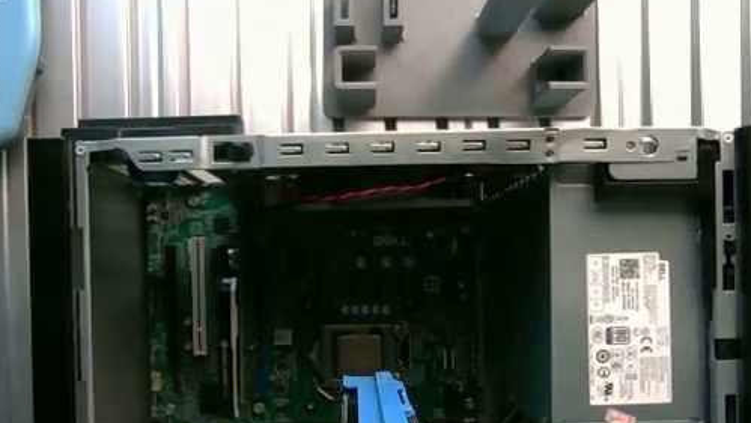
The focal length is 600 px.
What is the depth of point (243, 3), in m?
0.454
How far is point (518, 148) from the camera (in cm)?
28.8
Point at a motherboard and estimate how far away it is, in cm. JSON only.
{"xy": [349, 348], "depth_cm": 43.7}
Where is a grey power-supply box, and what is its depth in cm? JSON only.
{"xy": [620, 303], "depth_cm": 30.2}
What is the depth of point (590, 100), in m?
0.452
